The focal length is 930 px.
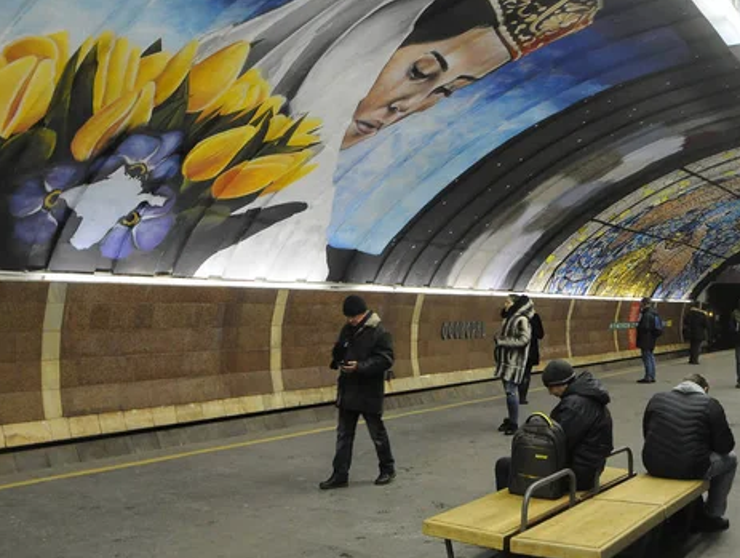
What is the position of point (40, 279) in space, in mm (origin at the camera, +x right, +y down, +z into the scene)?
(-3528, 0, 9809)

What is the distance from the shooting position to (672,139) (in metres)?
19.3

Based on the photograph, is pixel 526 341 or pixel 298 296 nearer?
pixel 526 341

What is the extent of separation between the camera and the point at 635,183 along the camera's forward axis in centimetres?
2206

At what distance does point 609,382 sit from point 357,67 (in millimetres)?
12028

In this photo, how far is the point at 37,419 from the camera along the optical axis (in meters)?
9.70

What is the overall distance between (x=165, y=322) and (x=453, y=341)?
8585 millimetres

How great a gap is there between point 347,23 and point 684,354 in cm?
3041

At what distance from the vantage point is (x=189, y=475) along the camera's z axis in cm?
875

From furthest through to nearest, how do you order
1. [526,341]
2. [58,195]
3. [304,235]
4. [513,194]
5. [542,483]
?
1. [513,194]
2. [304,235]
3. [526,341]
4. [58,195]
5. [542,483]

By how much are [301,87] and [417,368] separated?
7.80 meters

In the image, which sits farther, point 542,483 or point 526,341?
point 526,341

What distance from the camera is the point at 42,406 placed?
982cm

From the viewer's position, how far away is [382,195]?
14.9m

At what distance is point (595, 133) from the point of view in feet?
56.5

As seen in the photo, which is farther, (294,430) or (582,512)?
(294,430)

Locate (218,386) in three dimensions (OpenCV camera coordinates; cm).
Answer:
(-203, 143, 1233)

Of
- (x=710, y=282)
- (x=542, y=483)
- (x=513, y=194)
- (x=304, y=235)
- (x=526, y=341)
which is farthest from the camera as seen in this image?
(x=710, y=282)

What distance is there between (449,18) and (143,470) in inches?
250

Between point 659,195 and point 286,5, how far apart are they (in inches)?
680

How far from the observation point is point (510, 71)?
13178 millimetres

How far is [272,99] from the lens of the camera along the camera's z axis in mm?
10738

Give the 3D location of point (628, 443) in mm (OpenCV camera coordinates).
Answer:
(2960, 1883, 10725)
